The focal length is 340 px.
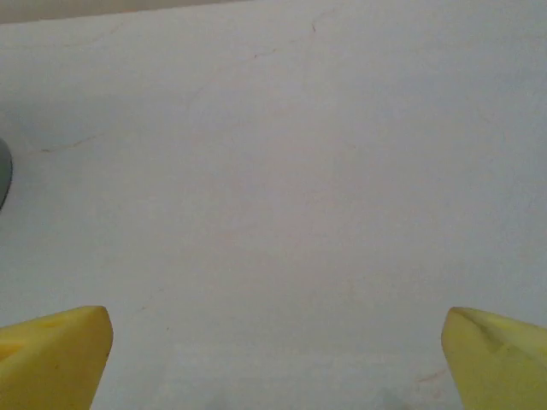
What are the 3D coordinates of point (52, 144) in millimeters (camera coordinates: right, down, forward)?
(-166, -46, 252)

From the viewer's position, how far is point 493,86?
23.7cm

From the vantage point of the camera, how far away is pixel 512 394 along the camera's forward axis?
2.69 inches

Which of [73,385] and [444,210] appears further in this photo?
[444,210]

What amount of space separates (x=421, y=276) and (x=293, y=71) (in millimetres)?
193

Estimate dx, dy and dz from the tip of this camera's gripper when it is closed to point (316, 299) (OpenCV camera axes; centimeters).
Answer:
(2.0, 1.1, 6.4)

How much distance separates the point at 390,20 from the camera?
1.010 ft

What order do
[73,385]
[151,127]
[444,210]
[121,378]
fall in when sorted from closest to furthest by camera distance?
[73,385] < [121,378] < [444,210] < [151,127]

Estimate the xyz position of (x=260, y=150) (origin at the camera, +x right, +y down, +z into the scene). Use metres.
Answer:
(-0.008, -0.036, 0.223)

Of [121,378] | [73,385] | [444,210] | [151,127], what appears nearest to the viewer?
[73,385]

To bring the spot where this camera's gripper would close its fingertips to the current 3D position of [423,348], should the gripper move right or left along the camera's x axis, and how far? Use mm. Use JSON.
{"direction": "right", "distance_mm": 63}

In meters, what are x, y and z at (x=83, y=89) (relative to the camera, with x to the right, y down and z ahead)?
(-0.166, -0.102, 0.293)

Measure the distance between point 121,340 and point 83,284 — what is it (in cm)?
4.1

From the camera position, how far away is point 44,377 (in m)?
0.069

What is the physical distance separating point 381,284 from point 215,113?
0.171 meters

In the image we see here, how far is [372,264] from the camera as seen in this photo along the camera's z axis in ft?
0.544

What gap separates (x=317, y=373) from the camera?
0.456 ft

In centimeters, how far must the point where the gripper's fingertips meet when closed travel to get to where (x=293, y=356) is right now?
6.0

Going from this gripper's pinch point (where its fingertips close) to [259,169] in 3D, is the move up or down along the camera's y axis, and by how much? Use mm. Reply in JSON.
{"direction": "up", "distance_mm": 56}

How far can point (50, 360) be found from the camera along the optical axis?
0.234 ft

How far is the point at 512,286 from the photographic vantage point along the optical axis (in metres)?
0.152

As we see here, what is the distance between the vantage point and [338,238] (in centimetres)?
17.7

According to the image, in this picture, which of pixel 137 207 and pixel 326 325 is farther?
pixel 137 207

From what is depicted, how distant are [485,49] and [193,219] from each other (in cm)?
26.5

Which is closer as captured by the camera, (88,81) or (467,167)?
(467,167)

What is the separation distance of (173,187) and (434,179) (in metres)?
0.157

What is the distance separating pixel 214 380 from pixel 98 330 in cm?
7.0
